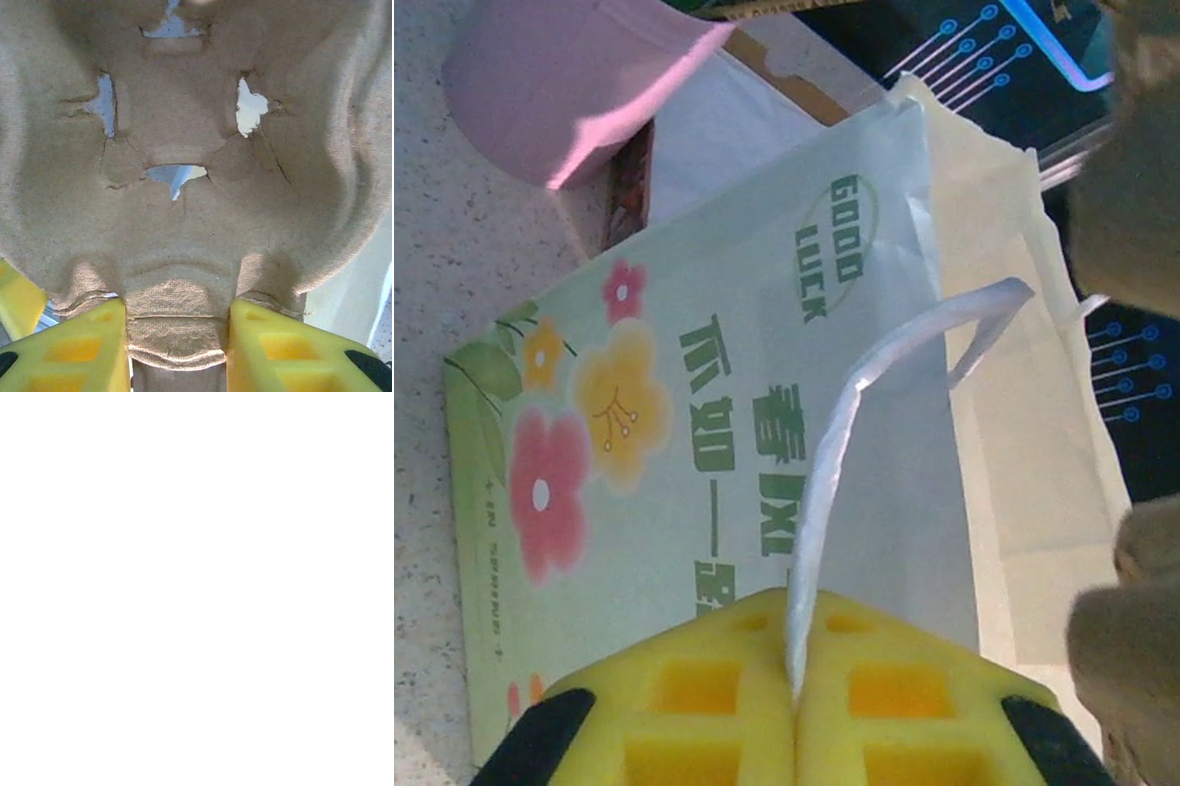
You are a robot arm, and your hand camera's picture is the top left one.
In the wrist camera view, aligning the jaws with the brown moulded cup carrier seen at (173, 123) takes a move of 0.2 centimetres to the left and 4.7 centimetres up.
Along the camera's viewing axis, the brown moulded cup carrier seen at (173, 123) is 10.8 centimetres out.
